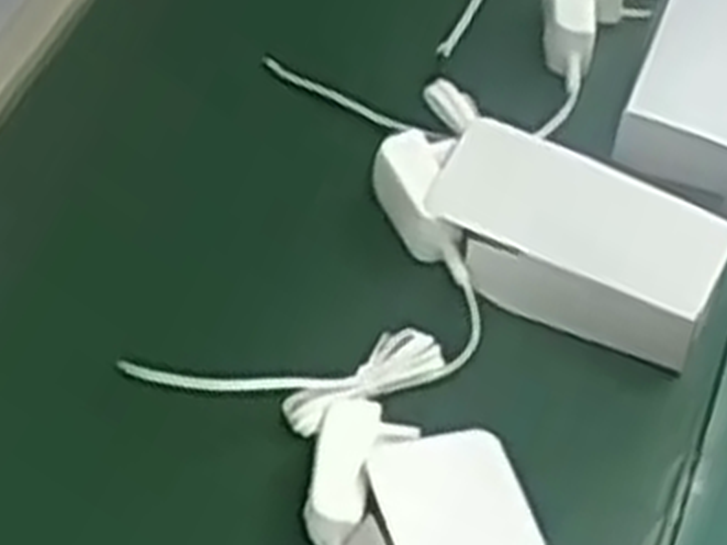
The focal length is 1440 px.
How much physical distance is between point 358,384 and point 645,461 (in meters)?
0.14

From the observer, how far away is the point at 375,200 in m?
0.75

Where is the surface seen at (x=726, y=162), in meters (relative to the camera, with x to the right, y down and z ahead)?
(0.185, -0.056, 0.721)

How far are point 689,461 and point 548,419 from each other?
69mm

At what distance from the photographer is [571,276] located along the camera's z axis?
67.3 centimetres

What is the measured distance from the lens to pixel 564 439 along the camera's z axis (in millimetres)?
672

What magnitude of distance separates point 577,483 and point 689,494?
0.05 metres

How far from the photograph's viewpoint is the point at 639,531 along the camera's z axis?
0.65m

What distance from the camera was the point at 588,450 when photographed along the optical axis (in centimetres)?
67.2

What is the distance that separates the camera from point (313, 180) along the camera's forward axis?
2.531 ft

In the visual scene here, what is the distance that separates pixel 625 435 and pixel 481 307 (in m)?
0.09

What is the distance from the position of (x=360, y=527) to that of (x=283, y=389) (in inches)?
3.20

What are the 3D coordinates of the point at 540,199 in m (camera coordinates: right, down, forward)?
(0.086, -0.035, 0.694)

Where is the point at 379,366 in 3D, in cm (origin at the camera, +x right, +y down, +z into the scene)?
(0.8, 4.3, 68.3)

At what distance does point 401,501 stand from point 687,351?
0.521 feet

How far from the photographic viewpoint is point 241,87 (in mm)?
790

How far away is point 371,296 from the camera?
0.73m

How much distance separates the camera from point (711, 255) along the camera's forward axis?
68.2 cm
